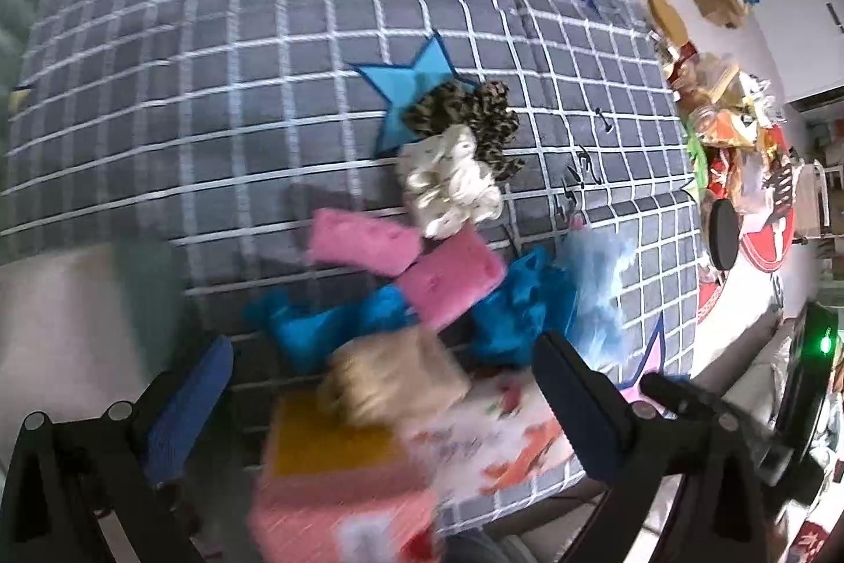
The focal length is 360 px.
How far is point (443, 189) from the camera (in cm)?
24.5
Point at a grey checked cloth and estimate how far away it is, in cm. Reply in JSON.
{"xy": [197, 106], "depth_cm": 23.9}
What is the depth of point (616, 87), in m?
0.317
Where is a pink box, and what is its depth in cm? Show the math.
Location: (463, 269)
Edge pixels: (413, 308), (489, 249)
Size in pixels = sqrt((489 - 413)^2 + (308 - 249)^2) = 96 px
Physical size ≈ 6.6 cm
Depth = focal length * physical size / size in pixels = 360 * 6.6 / 96 = 24.8 cm
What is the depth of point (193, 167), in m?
0.236
